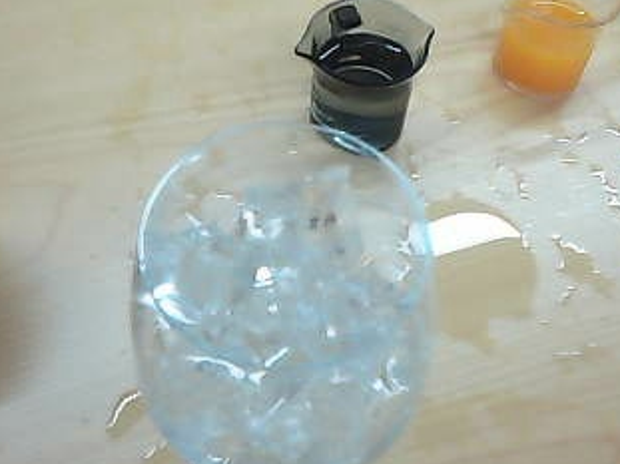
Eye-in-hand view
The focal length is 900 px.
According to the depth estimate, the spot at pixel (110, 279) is 41.7 cm from the camera.
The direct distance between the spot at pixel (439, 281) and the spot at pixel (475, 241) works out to 3.0 cm.
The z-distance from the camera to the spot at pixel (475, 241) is 43.6 cm.
